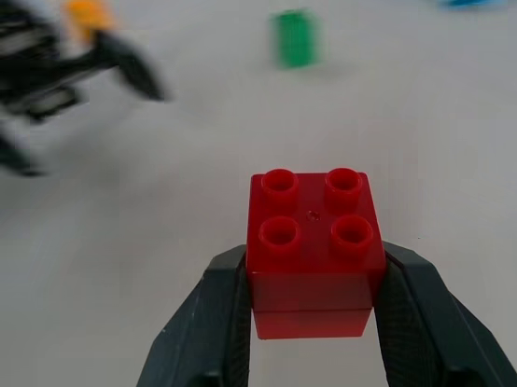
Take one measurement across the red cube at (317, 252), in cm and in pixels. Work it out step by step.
Actual size ≈ 3.1 cm
Opposite edges: (246, 254), (383, 252)
Size in the image = √((383 - 246)² + (254 - 252)²) = 137 px
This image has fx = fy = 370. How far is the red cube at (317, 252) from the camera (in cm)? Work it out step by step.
Depth = focal length · actual size / size in the image = 370 · 3.1 / 137 = 8.4 cm
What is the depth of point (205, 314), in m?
0.065
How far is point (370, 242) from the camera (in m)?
0.080
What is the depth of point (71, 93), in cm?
24.4
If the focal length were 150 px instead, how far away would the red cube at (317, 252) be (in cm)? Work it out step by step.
Depth = focal length · actual size / size in the image = 150 · 3.1 / 137 = 3.4 cm
